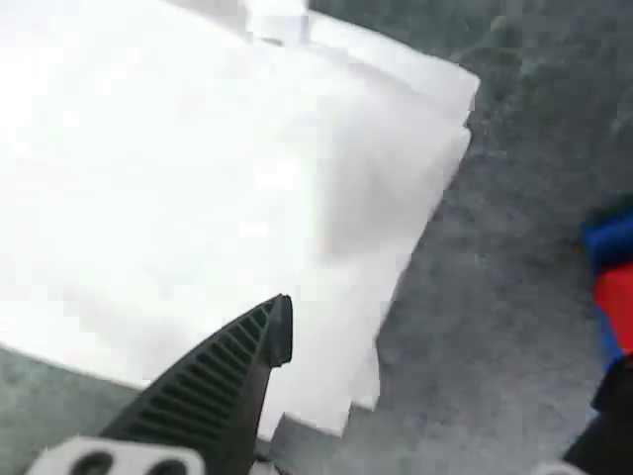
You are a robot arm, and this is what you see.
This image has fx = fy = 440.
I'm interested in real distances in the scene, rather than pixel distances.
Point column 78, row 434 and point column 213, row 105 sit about 17.7 centimeters from each other.
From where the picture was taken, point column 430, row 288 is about 17.9 centimeters away.
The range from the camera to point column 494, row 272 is 17.6 centimeters.
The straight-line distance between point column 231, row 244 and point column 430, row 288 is 8.1 centimeters.
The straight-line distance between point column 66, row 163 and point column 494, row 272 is 16.5 centimeters.
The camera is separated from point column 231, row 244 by 17.3 centimeters.
